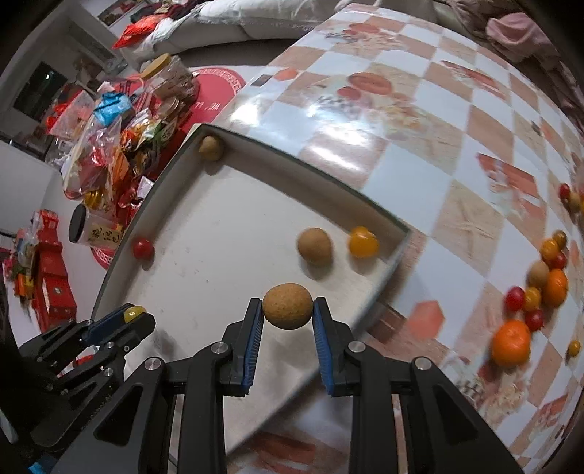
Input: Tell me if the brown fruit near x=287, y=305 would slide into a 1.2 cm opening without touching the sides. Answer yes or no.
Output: No.
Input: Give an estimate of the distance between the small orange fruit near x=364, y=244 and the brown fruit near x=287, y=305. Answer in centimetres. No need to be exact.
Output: 7 cm.
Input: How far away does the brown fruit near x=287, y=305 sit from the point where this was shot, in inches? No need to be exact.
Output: 4 in.
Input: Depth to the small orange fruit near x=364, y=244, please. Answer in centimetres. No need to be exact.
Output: 14 cm.
